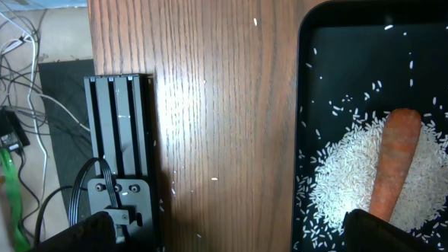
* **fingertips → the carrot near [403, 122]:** 19.7 centimeters
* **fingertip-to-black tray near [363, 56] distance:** 21.2 centimeters
